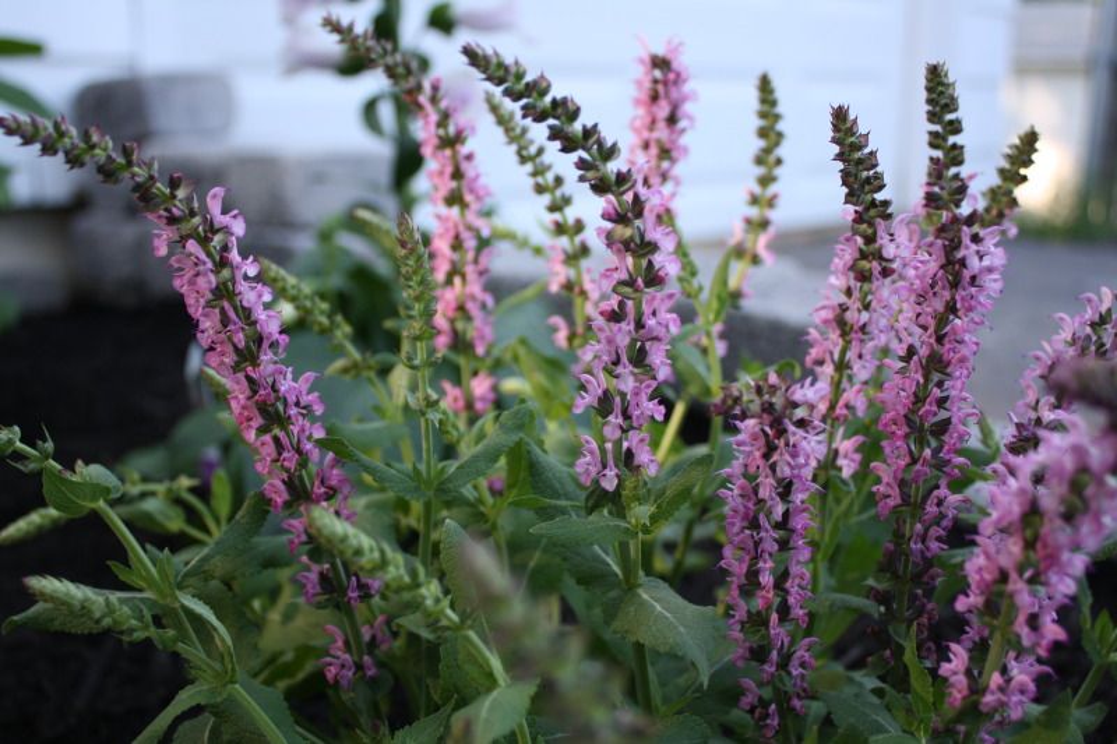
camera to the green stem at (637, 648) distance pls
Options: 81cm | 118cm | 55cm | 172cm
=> 81cm
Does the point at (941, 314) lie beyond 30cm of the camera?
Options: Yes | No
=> Yes
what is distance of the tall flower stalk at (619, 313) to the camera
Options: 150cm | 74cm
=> 74cm
